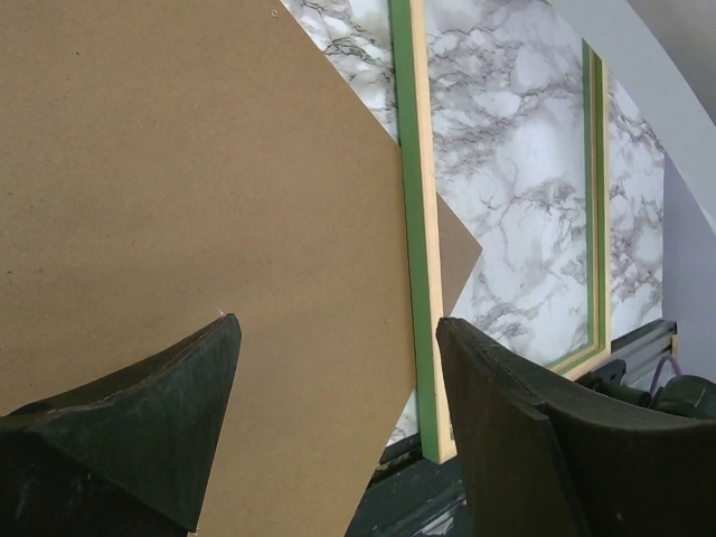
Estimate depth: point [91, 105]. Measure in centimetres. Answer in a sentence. That's 21.5 centimetres.
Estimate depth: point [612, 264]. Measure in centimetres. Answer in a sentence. That's 59.7 centimetres.
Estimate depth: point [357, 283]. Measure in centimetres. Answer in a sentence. That's 32.3 centimetres.
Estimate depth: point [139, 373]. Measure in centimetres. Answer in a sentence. That's 9.4 centimetres.
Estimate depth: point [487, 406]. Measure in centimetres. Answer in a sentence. That's 10.1 centimetres.
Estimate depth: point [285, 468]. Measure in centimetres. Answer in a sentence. That's 29.2 centimetres.
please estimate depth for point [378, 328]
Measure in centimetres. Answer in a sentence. It's roughly 33.7 centimetres from the lens.
